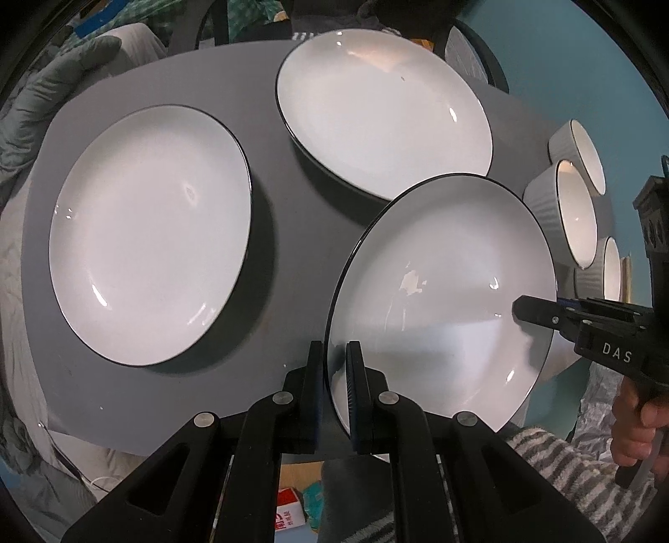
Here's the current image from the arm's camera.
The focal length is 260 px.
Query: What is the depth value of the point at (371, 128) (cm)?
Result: About 16.3 cm from the camera.
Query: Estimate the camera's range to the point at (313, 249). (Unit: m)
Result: Approximately 0.176 m.
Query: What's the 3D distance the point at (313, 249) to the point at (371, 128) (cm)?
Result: It comes to 10.1 cm.
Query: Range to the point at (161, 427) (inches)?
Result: It's about 6.0 in away.
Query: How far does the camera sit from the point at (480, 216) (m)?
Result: The depth is 0.132 m.
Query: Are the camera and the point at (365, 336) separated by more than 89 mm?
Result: yes
